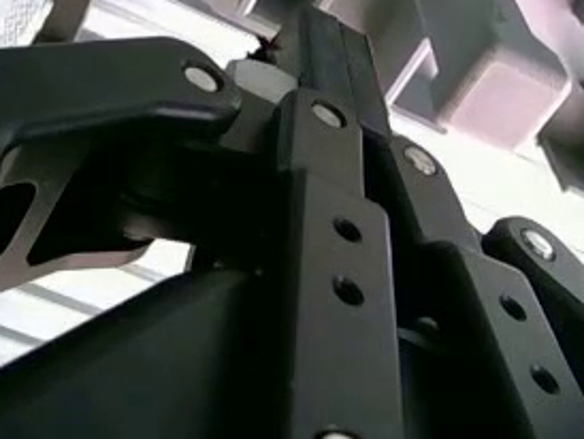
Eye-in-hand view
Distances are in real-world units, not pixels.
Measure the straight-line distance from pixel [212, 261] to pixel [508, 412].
Estimated: 4.6 cm.

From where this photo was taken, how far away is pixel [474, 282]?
It's about 9.7 cm away.

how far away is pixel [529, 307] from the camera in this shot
9.9 cm, roughly.

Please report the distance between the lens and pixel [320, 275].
Pixel [320, 275] sits about 8.4 cm away.

